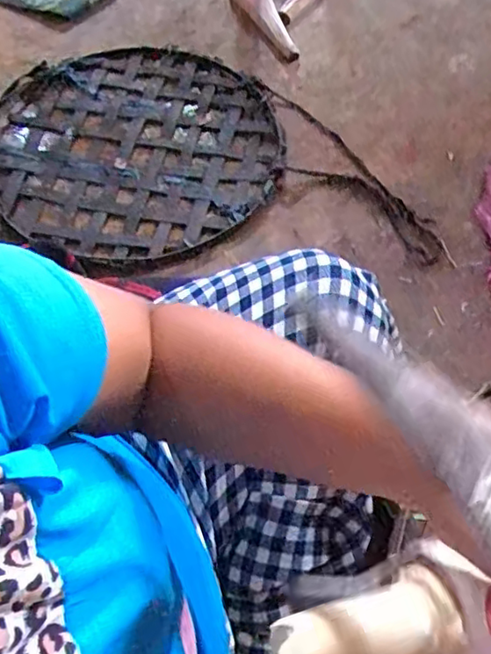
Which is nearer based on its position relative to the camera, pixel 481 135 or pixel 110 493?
pixel 110 493

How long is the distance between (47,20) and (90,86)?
0.136 m

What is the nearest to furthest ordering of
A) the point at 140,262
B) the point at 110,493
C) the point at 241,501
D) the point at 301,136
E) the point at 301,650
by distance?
the point at 301,650, the point at 110,493, the point at 241,501, the point at 140,262, the point at 301,136

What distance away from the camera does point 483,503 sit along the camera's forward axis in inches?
7.06

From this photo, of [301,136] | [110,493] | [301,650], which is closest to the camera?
[301,650]

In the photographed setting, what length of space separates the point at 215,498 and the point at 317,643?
22.5 cm

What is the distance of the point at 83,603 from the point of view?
10.57 inches

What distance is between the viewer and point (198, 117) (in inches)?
33.24

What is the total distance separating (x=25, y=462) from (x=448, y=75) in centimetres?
87.2

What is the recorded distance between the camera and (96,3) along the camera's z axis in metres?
0.901

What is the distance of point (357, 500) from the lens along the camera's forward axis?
1.679 feet

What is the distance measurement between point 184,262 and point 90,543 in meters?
0.506

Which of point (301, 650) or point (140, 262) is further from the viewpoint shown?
point (140, 262)

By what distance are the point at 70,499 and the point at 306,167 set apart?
626 millimetres

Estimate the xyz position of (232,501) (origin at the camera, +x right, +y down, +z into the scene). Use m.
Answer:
(-0.010, 0.138, 0.501)

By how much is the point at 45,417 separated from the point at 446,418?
169 mm

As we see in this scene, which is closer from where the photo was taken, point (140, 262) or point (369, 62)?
point (140, 262)

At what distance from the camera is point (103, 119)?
0.845m

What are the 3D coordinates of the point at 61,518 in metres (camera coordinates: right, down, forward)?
(-0.076, 0.079, 0.261)

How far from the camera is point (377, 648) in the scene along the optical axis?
0.274m

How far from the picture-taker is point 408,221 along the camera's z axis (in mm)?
802

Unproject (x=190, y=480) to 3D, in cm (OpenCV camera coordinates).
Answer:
(-4.2, 11.8, 48.4)

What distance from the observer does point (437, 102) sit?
886 mm
